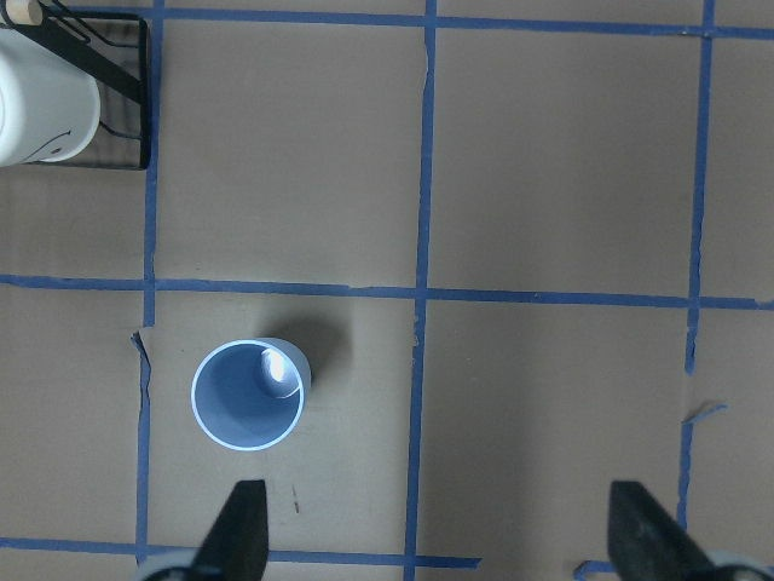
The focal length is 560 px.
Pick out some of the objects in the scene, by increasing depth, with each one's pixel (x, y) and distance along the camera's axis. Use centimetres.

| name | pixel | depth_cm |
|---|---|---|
| white mug | [50, 108] | 36.5 |
| blue plastic cup | [248, 395] | 47.8 |
| black wire rack | [114, 49] | 48.3 |

